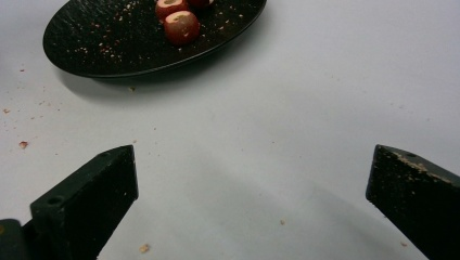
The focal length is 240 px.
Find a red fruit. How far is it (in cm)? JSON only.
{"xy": [181, 24], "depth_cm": 18.5}
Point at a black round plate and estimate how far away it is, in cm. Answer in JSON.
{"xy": [105, 41], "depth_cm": 21.3}
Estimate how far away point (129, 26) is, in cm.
22.8
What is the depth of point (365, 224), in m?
0.110
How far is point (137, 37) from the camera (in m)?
0.214
